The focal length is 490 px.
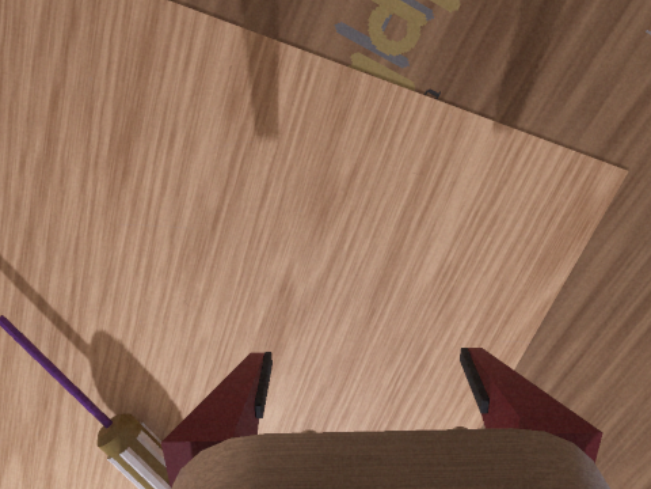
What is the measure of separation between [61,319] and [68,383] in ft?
0.086

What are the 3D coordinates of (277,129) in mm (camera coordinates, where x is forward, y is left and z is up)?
(175, 17, 41)

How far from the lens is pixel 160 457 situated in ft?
0.706

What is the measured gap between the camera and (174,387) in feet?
0.710

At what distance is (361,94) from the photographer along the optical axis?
0.171 meters

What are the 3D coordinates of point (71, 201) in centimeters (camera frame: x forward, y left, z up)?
(18.6, 9.5, 1.6)

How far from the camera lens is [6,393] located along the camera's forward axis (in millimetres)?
218

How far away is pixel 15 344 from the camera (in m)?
0.209

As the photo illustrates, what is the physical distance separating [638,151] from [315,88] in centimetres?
11.9

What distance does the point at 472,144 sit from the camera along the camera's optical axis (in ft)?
0.580

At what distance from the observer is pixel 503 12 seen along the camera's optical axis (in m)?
0.162

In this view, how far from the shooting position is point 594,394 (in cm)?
21.7

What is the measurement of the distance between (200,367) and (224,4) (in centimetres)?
14.1

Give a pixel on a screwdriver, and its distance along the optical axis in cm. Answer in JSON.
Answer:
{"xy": [117, 432], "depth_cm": 20.6}

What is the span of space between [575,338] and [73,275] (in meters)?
0.208
